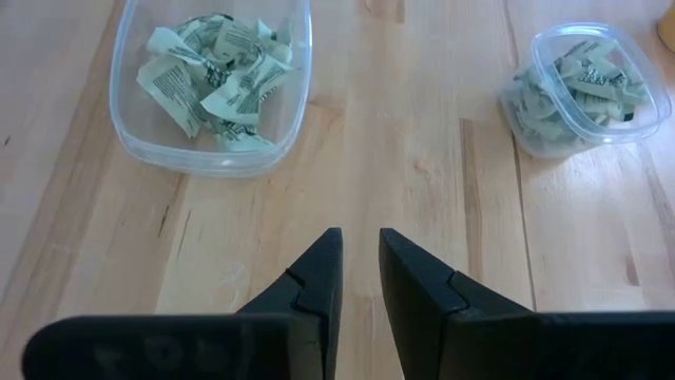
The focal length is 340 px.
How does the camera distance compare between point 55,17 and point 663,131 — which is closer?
point 55,17

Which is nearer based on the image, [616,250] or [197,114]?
[197,114]

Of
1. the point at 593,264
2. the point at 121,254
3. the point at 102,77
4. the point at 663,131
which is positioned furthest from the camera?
the point at 663,131

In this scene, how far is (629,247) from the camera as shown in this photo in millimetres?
246

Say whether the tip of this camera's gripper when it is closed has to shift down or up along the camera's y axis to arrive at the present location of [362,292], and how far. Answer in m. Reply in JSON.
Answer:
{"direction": "down", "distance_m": 0.041}

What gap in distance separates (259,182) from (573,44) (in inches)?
9.19

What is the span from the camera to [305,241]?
7.96 inches

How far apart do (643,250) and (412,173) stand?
0.182 metres

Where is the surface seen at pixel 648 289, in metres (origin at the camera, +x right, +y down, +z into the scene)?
(0.218, 0.070, 0.237)

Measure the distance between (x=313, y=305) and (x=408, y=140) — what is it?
19.6 cm

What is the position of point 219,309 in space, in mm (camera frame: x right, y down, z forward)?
(-60, 64, 180)

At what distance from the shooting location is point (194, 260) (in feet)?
0.612

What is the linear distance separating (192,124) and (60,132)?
0.248ft

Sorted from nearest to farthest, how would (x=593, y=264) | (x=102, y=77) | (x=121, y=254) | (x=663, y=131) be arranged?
(x=121, y=254) < (x=102, y=77) < (x=593, y=264) < (x=663, y=131)

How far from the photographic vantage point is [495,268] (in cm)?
22.0

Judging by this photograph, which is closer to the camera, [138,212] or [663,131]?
[138,212]

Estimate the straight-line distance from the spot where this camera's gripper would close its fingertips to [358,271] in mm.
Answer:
97

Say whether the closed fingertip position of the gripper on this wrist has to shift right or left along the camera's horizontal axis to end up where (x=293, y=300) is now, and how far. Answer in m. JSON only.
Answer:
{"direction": "left", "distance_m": 0.018}

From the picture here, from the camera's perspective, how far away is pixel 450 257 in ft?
0.711

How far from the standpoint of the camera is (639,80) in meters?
0.225

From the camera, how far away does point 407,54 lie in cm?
27.0

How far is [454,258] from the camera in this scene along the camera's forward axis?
0.712 feet

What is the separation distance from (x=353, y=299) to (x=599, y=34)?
25.0cm

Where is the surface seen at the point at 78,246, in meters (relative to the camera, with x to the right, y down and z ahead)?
(-0.133, 0.030, 0.178)

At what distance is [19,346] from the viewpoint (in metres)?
0.159

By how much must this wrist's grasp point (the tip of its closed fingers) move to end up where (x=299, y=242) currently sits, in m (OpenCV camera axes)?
(-0.031, 0.013, 0.092)

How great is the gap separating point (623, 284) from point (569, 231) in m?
0.050
